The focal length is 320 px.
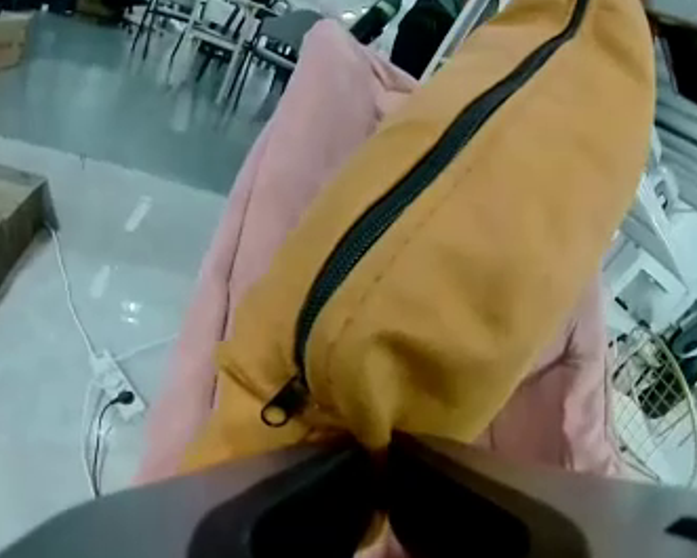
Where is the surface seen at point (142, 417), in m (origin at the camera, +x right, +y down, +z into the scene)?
(-0.540, 0.361, 0.717)

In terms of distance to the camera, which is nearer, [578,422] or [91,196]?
[578,422]

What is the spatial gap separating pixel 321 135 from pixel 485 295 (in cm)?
22.6

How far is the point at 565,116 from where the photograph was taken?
0.341ft

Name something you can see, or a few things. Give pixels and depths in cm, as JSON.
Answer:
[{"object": "held cushion", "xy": [476, 222], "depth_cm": 10.4}, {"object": "pink seat", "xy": [310, 135], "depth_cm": 26.6}]

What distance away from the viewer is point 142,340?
814mm

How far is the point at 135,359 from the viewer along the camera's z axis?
0.783 metres

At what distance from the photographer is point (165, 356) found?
0.818m

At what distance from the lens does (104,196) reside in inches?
34.62

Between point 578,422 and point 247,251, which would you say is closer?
point 247,251

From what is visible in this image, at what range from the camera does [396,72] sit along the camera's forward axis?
0.399 meters

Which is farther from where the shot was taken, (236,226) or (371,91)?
(371,91)

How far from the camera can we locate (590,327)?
1.508 ft

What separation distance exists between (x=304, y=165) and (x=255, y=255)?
8.8 centimetres

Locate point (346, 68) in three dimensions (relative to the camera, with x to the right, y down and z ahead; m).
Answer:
(-0.005, -0.243, 0.325)

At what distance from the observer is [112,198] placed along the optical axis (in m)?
0.894

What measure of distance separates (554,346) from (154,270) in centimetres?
106.9

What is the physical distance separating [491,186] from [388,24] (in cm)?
148.1
